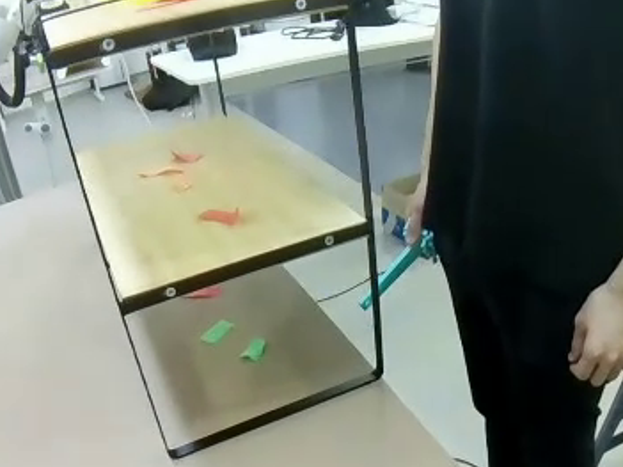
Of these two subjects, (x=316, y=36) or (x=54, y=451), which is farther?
(x=316, y=36)

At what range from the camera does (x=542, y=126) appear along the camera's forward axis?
25.46 inches

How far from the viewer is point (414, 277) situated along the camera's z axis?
2358 millimetres

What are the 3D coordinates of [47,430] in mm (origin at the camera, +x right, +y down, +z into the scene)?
(-258, 186, 563)

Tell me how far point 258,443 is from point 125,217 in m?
0.238

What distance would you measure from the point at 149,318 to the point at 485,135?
0.437 meters

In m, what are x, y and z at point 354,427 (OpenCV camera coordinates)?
(0.037, 0.164, 0.525)

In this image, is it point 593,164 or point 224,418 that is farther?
point 593,164

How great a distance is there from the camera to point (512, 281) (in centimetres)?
75.4

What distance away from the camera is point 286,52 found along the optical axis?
82.70 inches

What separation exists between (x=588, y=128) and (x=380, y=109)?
3704 millimetres

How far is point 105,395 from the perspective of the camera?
0.600m

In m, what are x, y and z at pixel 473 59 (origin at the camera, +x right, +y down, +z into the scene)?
(0.184, -0.203, 0.704)

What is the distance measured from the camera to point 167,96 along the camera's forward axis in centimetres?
408.4

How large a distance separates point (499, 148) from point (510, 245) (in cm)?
11.9

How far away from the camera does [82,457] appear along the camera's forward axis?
52.6cm

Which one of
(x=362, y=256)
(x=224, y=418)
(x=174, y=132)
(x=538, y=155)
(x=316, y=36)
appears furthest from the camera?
(x=362, y=256)

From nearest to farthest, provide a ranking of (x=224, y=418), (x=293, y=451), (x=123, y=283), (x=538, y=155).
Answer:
(x=123, y=283) → (x=293, y=451) → (x=224, y=418) → (x=538, y=155)

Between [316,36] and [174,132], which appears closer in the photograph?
[174,132]

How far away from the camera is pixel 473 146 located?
0.742m

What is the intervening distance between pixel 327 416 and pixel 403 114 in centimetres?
376.1

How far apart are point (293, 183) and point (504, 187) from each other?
0.855 feet

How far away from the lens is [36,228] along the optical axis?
1003 mm
